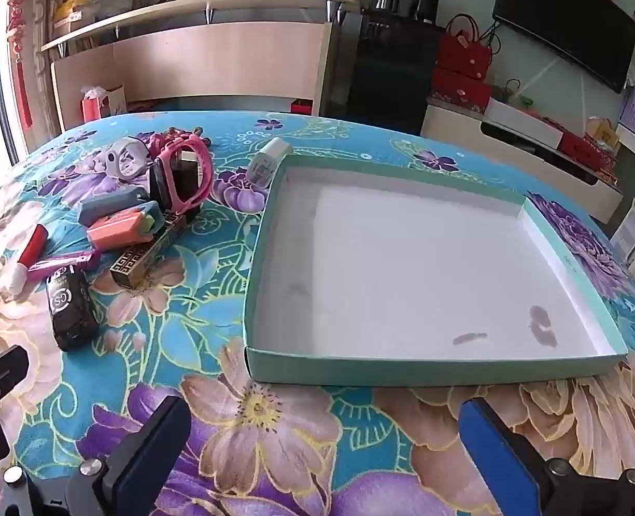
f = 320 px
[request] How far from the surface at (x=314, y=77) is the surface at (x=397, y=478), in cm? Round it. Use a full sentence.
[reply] The distance separating the surface at (x=397, y=478) and the surface at (x=314, y=77) is roughly 156 centimeters.
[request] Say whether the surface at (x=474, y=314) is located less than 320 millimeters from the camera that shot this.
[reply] yep
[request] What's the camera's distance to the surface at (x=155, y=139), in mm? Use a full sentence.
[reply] The distance from the camera to the surface at (x=155, y=139) is 337 millimeters.
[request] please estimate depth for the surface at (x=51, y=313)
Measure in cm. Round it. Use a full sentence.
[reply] The distance between the lens and the surface at (x=51, y=313) is 15 centimeters.
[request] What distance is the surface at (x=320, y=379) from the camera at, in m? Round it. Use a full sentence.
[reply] From where the picture was taken, the surface at (x=320, y=379) is about 0.16 meters away.
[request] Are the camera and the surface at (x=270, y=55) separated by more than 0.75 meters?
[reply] yep
